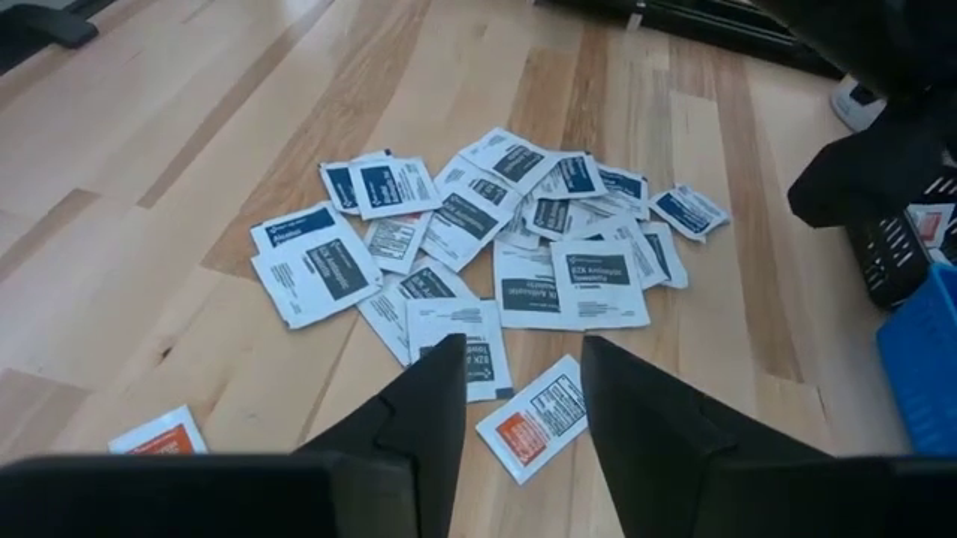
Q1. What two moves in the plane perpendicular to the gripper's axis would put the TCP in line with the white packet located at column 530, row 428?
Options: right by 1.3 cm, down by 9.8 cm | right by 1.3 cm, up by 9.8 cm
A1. right by 1.3 cm, down by 9.8 cm

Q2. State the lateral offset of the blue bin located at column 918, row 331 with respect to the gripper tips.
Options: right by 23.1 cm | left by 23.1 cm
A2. right by 23.1 cm

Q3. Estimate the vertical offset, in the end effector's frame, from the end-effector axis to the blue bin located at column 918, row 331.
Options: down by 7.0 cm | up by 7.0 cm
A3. down by 7.0 cm

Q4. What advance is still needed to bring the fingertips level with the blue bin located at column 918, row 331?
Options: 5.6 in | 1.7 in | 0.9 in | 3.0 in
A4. 5.6 in

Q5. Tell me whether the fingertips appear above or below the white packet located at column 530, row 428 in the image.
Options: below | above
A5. above

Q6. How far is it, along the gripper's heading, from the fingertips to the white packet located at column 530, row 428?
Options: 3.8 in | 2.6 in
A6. 3.8 in

